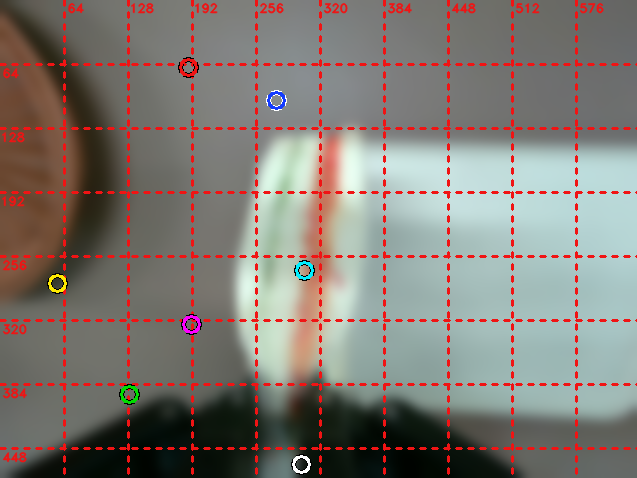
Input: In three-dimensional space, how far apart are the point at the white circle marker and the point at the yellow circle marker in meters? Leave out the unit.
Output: 0.420
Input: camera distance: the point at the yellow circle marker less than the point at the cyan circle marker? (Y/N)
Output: N
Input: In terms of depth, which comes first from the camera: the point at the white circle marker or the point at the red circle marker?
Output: point at the white circle marker
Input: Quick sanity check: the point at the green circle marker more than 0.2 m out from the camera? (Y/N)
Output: Y
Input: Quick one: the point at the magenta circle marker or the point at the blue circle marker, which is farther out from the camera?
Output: point at the magenta circle marker
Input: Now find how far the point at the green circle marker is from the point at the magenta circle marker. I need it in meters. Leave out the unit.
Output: 0.121
